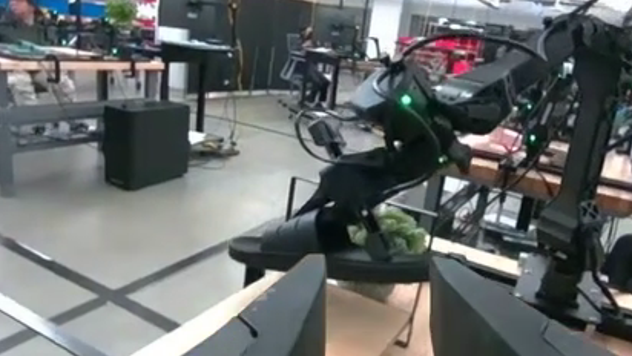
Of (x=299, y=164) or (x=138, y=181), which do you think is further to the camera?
(x=299, y=164)

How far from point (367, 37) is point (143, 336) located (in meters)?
4.22

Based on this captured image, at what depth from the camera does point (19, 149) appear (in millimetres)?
3359

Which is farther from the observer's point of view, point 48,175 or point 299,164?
point 299,164

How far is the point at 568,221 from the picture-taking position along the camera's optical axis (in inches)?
26.99

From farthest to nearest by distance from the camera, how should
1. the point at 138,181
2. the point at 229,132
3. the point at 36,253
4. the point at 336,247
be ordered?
the point at 229,132
the point at 138,181
the point at 36,253
the point at 336,247

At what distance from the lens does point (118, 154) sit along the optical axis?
11.563 feet

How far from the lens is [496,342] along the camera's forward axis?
68mm

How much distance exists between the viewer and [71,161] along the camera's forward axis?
4.03 metres

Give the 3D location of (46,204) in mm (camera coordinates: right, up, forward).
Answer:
(-1676, -170, 3169)

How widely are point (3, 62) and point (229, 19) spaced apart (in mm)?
2083

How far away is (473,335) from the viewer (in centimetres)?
7.7

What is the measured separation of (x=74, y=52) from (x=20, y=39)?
0.36 meters

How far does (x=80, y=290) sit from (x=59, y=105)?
5.458 ft

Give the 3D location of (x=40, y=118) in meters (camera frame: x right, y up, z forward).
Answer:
(-1.793, 0.383, 3.334)

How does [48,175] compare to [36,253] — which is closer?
[36,253]

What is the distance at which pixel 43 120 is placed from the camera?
3.37 metres

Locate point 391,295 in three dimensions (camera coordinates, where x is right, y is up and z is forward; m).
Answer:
(0.107, -0.165, 0.689)

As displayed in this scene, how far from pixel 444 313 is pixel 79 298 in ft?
7.92

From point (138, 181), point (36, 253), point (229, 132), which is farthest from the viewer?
point (229, 132)

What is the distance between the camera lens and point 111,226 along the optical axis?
9.723ft

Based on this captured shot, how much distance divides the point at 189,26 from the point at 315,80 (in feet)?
5.61

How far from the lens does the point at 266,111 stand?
19.637 ft
